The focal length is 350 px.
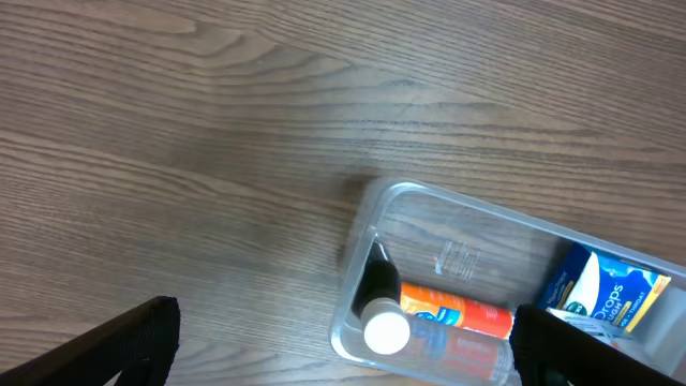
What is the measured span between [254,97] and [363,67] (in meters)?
0.10

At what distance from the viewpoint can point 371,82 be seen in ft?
0.99

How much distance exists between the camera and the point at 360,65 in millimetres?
299

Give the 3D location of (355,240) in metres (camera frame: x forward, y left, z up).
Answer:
(0.328, -0.010, -0.044)

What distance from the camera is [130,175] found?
29.9cm

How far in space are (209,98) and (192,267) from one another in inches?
6.04

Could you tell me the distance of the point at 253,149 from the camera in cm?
30.4

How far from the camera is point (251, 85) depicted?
294 millimetres

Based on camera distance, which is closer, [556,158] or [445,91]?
[445,91]

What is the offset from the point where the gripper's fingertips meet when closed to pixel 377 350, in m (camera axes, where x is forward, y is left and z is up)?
(0.126, -0.022, -0.066)

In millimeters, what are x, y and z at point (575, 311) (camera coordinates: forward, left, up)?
(310, -207, -105)

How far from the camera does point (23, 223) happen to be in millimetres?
299

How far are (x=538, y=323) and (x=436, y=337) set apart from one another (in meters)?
0.26

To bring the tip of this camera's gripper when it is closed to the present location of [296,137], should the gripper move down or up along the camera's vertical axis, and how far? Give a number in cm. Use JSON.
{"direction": "up", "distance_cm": 8.3}

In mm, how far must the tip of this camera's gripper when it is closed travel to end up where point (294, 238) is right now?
232

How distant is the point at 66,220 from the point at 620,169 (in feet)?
1.70

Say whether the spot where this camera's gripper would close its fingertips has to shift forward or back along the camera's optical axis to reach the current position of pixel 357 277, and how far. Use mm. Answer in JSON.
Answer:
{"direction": "forward", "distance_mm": 133}

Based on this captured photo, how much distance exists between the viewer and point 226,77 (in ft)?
0.95

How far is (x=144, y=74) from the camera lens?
0.28m

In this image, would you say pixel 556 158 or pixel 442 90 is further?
pixel 556 158

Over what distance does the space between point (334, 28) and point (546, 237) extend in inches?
11.11

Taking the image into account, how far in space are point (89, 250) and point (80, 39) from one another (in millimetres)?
178

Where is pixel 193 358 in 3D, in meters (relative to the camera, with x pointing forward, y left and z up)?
(0.338, 0.148, -0.161)

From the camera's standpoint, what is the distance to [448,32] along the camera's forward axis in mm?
300

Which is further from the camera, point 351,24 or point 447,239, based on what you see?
point 447,239
